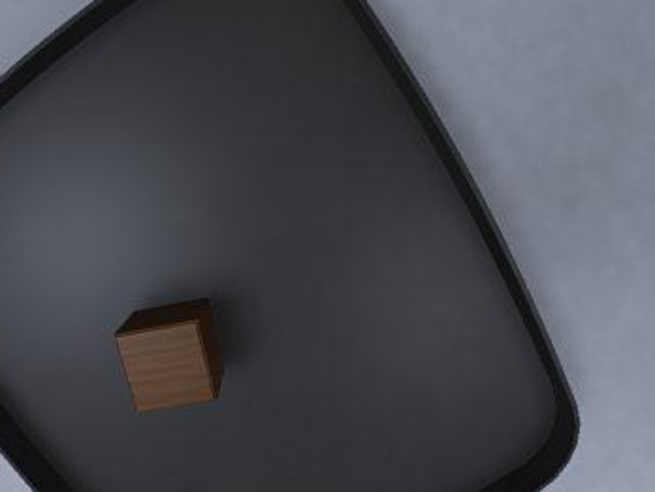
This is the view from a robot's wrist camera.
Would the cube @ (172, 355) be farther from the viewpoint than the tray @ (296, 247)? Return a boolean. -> False
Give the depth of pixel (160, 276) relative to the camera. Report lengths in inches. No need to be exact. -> Its depth is about 7 in.
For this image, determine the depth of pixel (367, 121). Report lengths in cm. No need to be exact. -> It's 18 cm away.
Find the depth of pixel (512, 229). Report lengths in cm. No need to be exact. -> Roughly 20 cm.
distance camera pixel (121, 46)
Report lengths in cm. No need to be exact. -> Estimated at 17 cm.
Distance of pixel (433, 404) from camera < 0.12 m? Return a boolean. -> False
